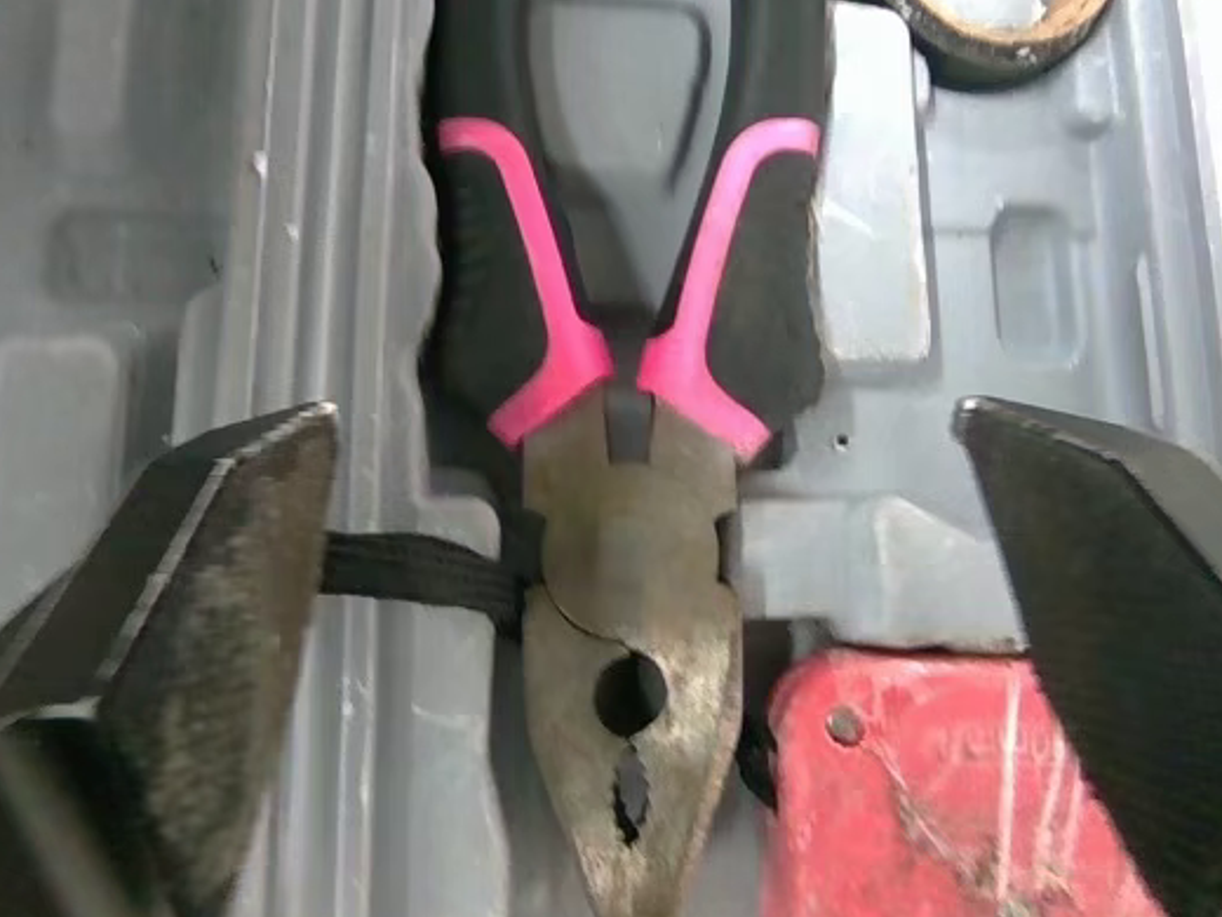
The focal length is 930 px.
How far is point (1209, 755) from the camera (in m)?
0.064
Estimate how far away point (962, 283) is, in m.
0.134
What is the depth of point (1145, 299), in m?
0.136
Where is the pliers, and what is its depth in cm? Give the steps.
Pixel: (633, 617)
Edge pixels: (435, 371), (821, 371)
Size in pixels = 821 - 435 = 386 px
Physical size ~ 4.8 cm
Depth = focal length * physical size / size in pixels = 930 * 4.8 / 386 = 11.6 cm
